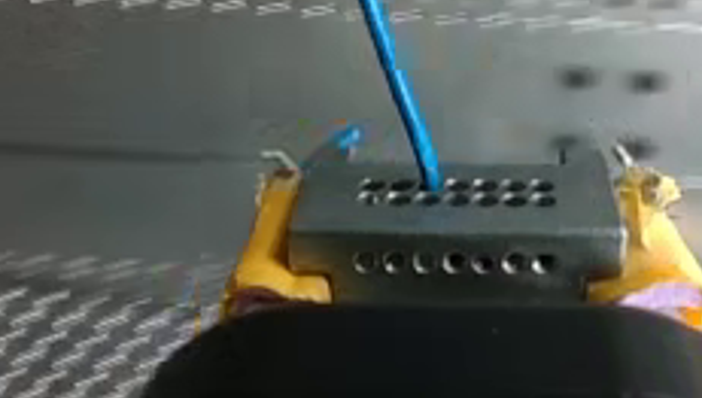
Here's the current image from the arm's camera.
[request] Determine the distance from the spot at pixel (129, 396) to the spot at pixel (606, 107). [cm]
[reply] roughly 27 cm
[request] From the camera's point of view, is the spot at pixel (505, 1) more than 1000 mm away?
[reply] no
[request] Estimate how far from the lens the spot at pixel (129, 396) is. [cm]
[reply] roughly 46 cm
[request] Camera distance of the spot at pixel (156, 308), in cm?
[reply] roughly 45 cm
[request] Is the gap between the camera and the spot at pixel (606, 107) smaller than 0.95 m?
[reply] yes
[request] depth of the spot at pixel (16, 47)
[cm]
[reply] roughly 42 cm
